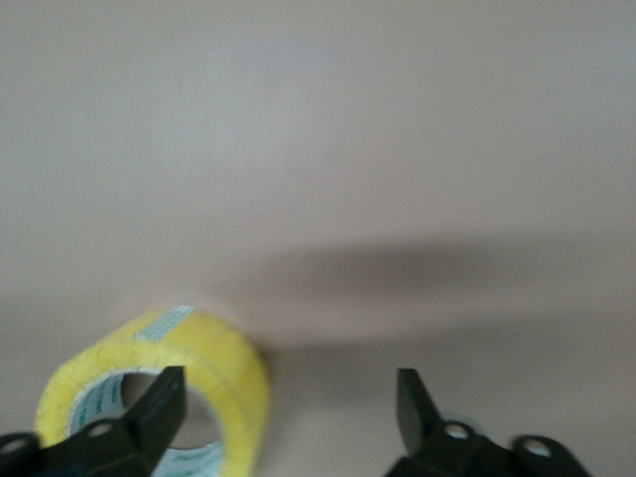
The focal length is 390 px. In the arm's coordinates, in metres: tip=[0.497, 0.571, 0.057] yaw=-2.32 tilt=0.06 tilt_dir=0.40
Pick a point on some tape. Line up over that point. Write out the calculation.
Tape: at (226, 373)
Spot straight below the gripper: (308, 328)
Gap right in the image ≈ -0.036 m
Gap up in the image ≈ -0.008 m
Image right, in the arm's axes = (cos(yaw), sin(yaw)) = (cos(-2.32), sin(-2.32)) = (-0.681, -0.732)
Image up, in the arm's axes = (-sin(yaw), cos(yaw)) = (0.732, -0.681)
Move = gap right * image right + gap up * image up = -0.036 * (-0.681, -0.732) + (-0.008) * (0.732, -0.681) = (0.019, 0.032) m
Goal = tip + move = (0.497, 0.571) + (0.019, 0.032) = (0.516, 0.603) m
Distance to move = sqrt(0.019^2 + 0.032^2) = 0.037 m
Lined up before the move (within 0.02 m)? 0.037 >= 0.02, so no
